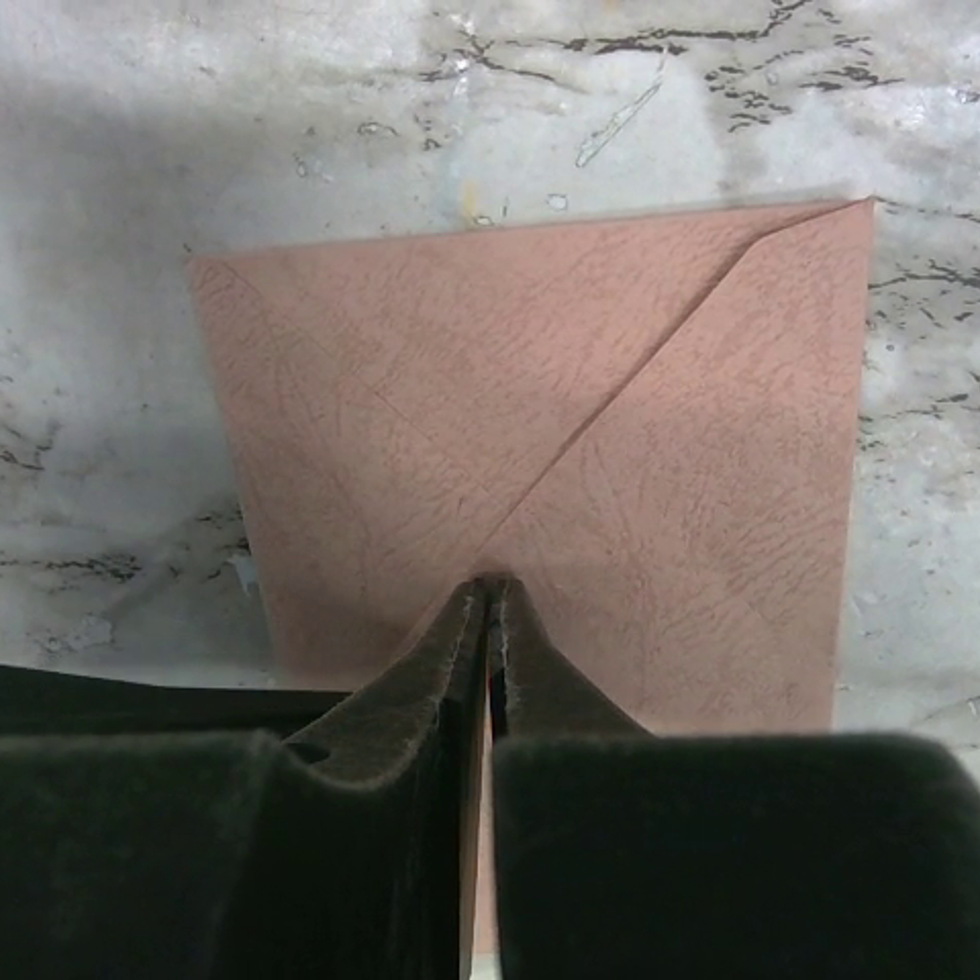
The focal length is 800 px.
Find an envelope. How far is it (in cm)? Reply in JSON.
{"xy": [601, 413], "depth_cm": 13.5}
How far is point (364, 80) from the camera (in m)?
0.12
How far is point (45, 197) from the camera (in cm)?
13.4
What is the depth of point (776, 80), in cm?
11.5
